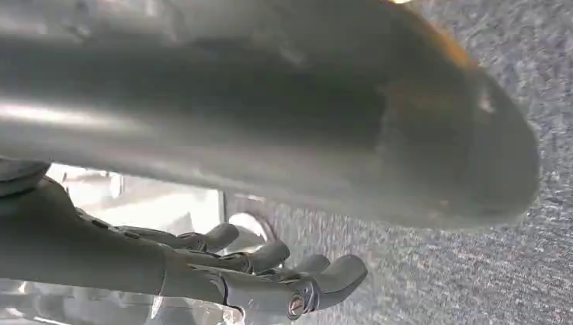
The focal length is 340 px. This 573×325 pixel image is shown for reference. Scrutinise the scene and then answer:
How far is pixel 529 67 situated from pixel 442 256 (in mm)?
361

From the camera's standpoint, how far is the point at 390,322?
78.6cm

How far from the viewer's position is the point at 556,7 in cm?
49.2

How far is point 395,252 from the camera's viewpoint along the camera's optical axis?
749 millimetres

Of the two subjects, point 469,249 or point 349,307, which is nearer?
point 469,249

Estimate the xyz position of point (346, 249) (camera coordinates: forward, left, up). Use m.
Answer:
(0.865, -0.154, -0.223)

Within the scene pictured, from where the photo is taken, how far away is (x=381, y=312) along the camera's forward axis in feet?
2.641

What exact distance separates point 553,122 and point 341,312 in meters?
0.670

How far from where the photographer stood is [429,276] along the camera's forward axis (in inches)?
27.22

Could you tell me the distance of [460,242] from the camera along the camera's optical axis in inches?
24.90

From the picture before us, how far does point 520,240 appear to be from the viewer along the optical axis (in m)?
0.554

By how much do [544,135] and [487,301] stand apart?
0.305 meters

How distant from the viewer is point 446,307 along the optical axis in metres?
0.670

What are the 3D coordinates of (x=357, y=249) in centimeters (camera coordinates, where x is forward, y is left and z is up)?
(83.7, -17.6, -21.8)

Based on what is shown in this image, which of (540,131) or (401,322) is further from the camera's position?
(401,322)

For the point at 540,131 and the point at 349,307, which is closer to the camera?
the point at 540,131

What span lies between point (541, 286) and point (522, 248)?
0.063 metres

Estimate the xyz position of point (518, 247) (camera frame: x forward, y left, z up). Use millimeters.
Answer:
(558, -380, -140)

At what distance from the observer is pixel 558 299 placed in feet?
1.712

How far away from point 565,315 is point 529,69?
37.7 cm
